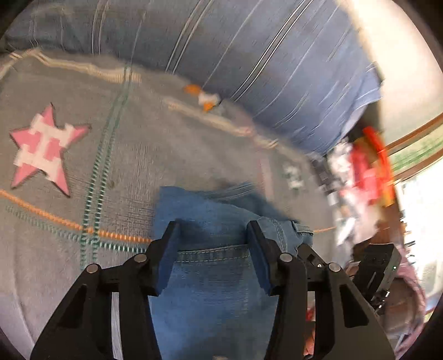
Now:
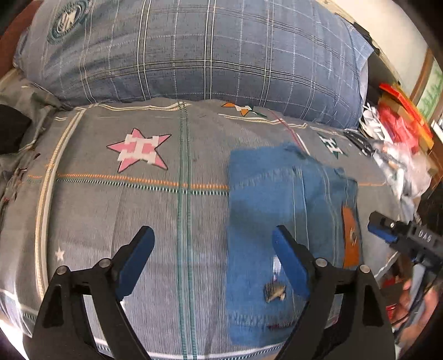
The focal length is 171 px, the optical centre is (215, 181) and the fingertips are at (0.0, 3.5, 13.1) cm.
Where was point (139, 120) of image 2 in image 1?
[64, 91]
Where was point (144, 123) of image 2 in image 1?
[68, 98]
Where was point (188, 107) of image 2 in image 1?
[134, 82]
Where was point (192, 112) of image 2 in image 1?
[137, 92]
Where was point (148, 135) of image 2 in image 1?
[61, 120]
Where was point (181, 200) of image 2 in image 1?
[85, 255]
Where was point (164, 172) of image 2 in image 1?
[65, 202]
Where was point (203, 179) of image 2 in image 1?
[117, 223]
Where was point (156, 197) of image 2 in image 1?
[53, 245]
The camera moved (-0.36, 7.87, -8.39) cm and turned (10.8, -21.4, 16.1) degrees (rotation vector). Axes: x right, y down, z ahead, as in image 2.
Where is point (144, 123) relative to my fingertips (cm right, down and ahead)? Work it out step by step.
Match in image 1: (68, 98)
Lens distortion: large, but it mostly cancels out here
With the camera's turn undone = (68, 98) rotated by (-10.8, 21.4, -16.1) degrees = (150, 172)
Shift in y = 172 - 123 = 49 px
Pixels from centre = 172 - 181 = -9 px
Depth = (focal length * move down - pixels from centre * move ahead) / shift = (171 * 7.87 - (-9) * (-8.39)) / 49 = (1345.77 - 75.51) / 49 = 1270.26 / 49 = 25.9 cm
Right of the camera: about -11.8 cm
Down from the camera: about -9.8 cm
From the fingertips = (right, down, depth) - fingertips = (-11.8, -9.8, 25.9) - (0.0, 3.5, 13.1) = (-11.8, -13.3, 12.8) cm
Is that point where the fingertips would close? no
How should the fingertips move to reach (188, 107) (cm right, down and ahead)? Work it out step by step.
Match in image 1: (134, 82)
Lens distortion: too large to triangulate
Estimated depth: about 31.8 cm
Right of the camera: about -5.4 cm
Down from the camera: about -14.9 cm
From the fingertips = (right, down, depth) - fingertips = (-5.4, -14.9, 31.8) - (0.0, 3.5, 13.1) = (-5.4, -18.4, 18.7) cm
Is that point where the fingertips would close? no
